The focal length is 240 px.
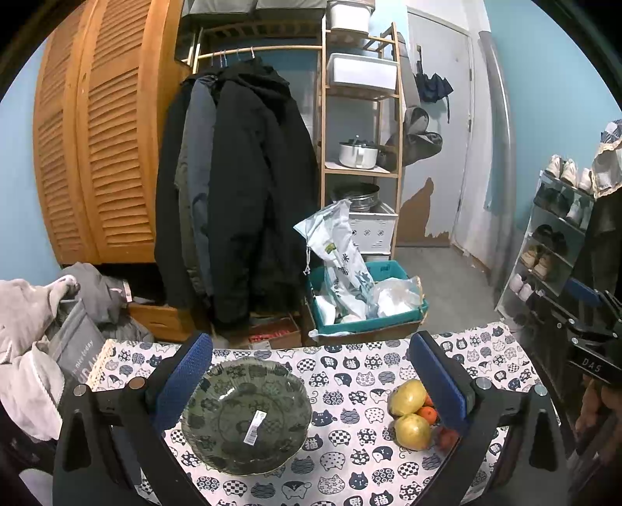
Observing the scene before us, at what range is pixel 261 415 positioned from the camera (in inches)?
15.10

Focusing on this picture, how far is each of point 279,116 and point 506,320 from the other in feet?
5.08

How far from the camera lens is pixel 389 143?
0.87m

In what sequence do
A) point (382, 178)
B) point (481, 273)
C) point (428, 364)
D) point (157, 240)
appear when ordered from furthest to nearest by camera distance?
1. point (481, 273)
2. point (382, 178)
3. point (157, 240)
4. point (428, 364)

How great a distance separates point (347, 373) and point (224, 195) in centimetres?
49.8

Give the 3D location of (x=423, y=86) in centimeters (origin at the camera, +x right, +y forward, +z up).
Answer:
(73.8, 110.2, 113.9)

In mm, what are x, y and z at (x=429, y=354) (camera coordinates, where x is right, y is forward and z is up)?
(51, 87, -39)

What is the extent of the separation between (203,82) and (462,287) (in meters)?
1.72

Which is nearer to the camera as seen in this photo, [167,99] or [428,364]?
[428,364]

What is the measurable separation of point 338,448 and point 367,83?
94.5 cm

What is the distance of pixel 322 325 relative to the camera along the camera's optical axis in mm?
632

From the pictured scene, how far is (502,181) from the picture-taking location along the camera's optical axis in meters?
1.24

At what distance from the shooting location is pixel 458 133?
1381 mm

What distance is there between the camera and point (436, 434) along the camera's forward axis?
32.6 centimetres

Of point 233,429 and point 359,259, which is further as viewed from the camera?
point 359,259

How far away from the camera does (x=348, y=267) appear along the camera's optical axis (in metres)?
0.73

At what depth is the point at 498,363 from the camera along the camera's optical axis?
436 mm

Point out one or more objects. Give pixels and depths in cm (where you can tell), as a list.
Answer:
- green glass bowl (247,415)
- cat-print tablecloth (350,374): 46.4 cm
- wooden shelf (361,172): 78.8 cm
